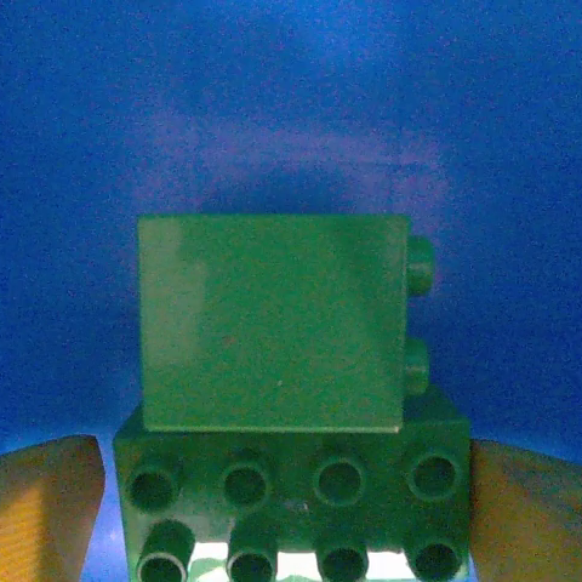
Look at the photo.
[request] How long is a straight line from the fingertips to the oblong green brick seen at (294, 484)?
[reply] 12 mm, roughly.
